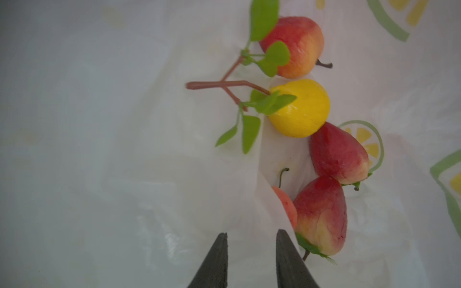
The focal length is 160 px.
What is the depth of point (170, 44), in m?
0.14
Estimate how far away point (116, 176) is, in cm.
11.6
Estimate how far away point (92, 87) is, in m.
0.11
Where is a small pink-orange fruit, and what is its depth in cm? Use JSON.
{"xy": [287, 209], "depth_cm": 15.3}
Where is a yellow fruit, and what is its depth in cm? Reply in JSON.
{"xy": [299, 108], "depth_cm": 15.3}
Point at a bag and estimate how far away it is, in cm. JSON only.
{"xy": [100, 125], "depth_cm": 11.4}
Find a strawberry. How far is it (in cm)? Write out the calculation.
Location: (322, 216)
Edges: (297, 217), (347, 215)
Size in pixels = √((347 - 297)² + (217 - 215)²) = 50 px
Physical size ≈ 5.1 cm
Depth = focal length × physical size / size in pixels = 160 × 5.1 / 50 = 16.3 cm
